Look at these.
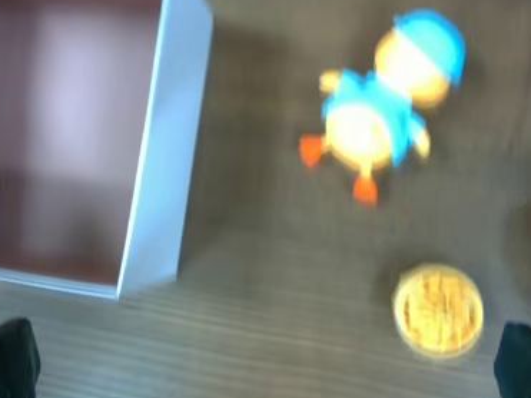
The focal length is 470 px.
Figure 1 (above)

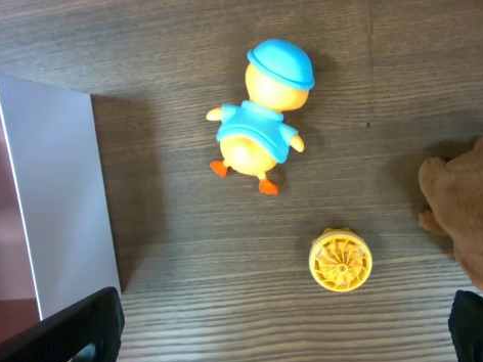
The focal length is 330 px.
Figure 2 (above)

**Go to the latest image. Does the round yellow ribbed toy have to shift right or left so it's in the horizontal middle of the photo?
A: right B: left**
B: left

